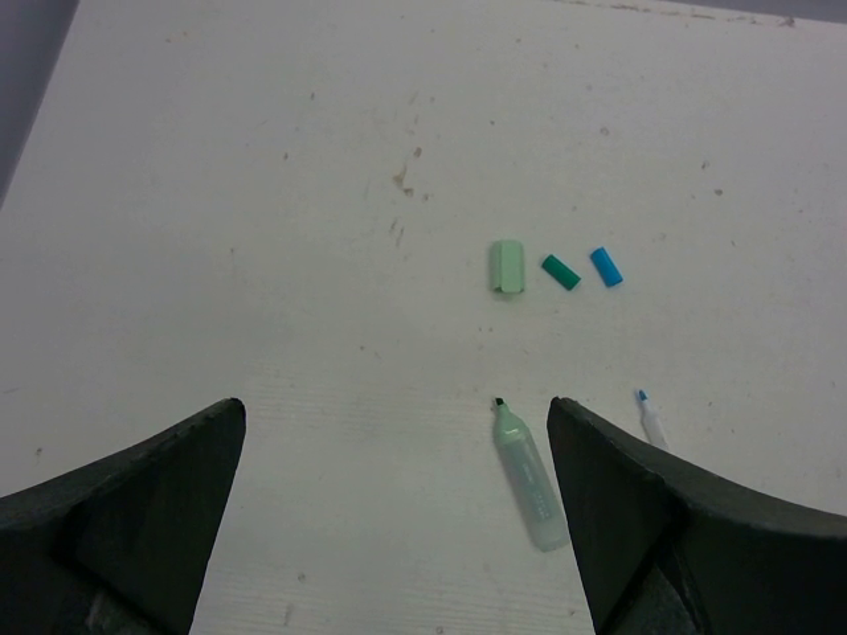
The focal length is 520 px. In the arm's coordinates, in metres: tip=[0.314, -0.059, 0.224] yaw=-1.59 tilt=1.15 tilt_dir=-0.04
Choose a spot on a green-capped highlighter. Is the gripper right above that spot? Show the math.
Green-capped highlighter: at (539, 503)
Spot straight below the gripper: (403, 452)
Offset right in the picture ≈ 0.090 m
Offset up in the picture ≈ -0.033 m
Picture right, in the arm's axes = (cos(yaw), sin(yaw)) = (cos(-1.59), sin(-1.59)) = (-0.019, -1.000)
Picture up, in the arm's axes = (-sin(yaw), cos(yaw)) = (1.000, -0.019)
Move = offset right × picture right + offset up × picture up = 0.090 × (-0.019, -1.000) + (-0.033) × (1.000, -0.019) = (-0.035, -0.089) m
Goal = tip + move = (0.314, -0.059) + (-0.035, -0.089) = (0.279, -0.148) m
Distance to move = √((-0.035)² + (-0.089)²) = 0.096 m
Lined up (within 0.02 m)? 0.096 ≥ 0.02, so no
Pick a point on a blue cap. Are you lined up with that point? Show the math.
Blue cap: at (601, 258)
Spot straight below the gripper: (403, 452)
Offset right in the picture ≈ 0.151 m
Offset up in the picture ≈ 0.145 m
Picture right, in the arm's axes = (cos(yaw), sin(yaw)) = (cos(-1.59), sin(-1.59)) = (-0.019, -1.000)
Picture up, in the arm's axes = (-sin(yaw), cos(yaw)) = (1.000, -0.019)
Move = offset right × picture right + offset up × picture up = 0.151 × (-0.019, -1.000) + 0.145 × (1.000, -0.019) = (0.142, -0.154) m
Goal = tip + move = (0.314, -0.059) + (0.142, -0.154) = (0.456, -0.213) m
Distance to move = √(0.142² + (-0.154)²) = 0.209 m
Lined up (within 0.02 m)? 0.209 ≥ 0.02, so no
